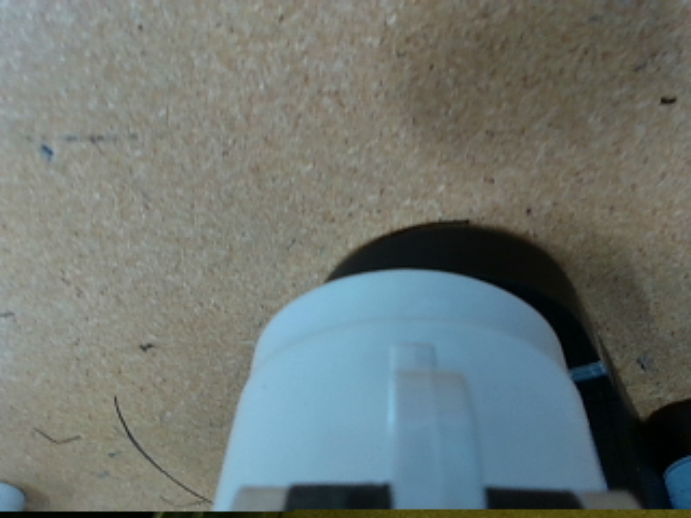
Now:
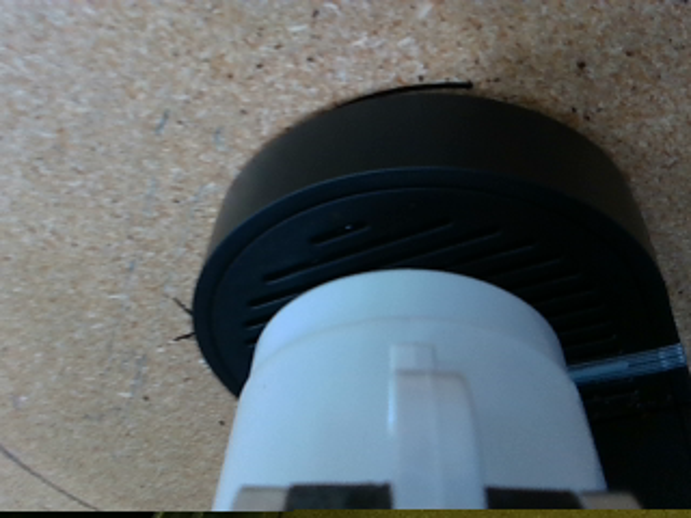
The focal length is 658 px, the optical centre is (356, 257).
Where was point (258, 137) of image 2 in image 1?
[345, 249]
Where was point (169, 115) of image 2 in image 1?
[295, 240]
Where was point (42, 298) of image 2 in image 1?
[198, 345]
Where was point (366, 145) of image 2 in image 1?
[412, 260]
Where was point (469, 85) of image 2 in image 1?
[467, 221]
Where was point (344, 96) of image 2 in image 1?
[396, 228]
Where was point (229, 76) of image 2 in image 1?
[332, 220]
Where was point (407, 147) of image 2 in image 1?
[435, 262]
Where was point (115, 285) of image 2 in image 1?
[247, 335]
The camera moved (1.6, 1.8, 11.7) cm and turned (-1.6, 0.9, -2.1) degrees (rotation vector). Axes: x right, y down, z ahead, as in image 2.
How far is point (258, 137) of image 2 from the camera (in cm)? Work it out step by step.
Same point in image 1: (345, 249)
Lens distortion: small
Corrected for the turn = (345, 249) rotated by (1.6, -0.9, 2.1) degrees = (335, 230)
Shift in y = 230 - 137 = 93 px
Pixels from centre = 230 - 257 = -27 px
Depth = (focal length · move down - pixels from centre · move ahead) / shift = (658 · 1.8 - (-27) · 11.7) / 93 = (1184.4 - (-315.9)) / 93 = 1500.3 / 93 = 16.1 cm
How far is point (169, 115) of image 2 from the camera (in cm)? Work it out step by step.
Same point in image 1: (295, 240)
Lens distortion: small
Corrected for the turn = (295, 240) rotated by (1.6, -0.9, 2.1) degrees = (285, 219)
Shift in x = 285 - 169 = 116 px
Pixels from centre = 285 - 356 = -71 px
Depth = (focal length · move right - pixels from centre · move ahead) / shift = (658 · 1.6 - (-71) · 11.7) / 116 = (1052.8 - (-830.7)) / 116 = 1883.5 / 116 = 16.2 cm
